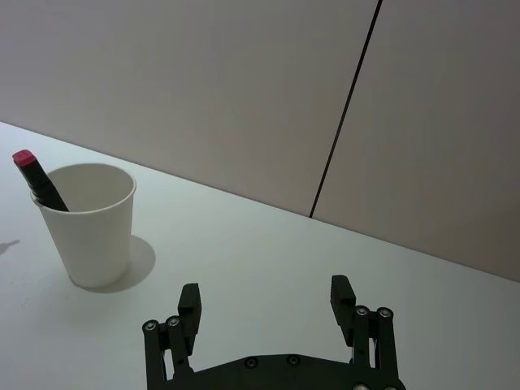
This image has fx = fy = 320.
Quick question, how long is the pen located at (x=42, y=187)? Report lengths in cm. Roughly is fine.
6 centimetres
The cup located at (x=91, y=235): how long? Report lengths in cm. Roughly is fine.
13 centimetres
